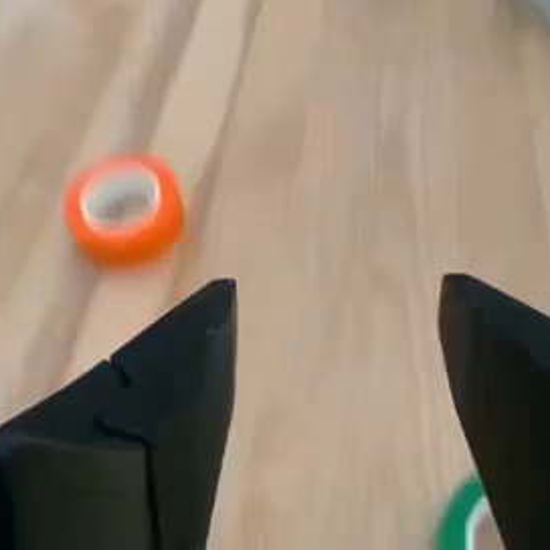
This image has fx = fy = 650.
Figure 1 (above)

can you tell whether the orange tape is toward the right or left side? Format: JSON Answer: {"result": "left"}
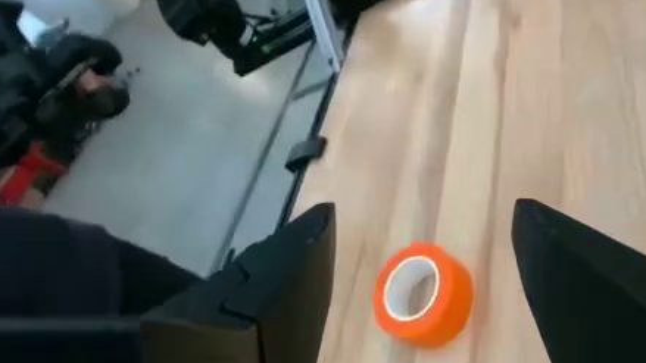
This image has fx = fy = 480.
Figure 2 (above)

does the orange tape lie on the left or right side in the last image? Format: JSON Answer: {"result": "right"}
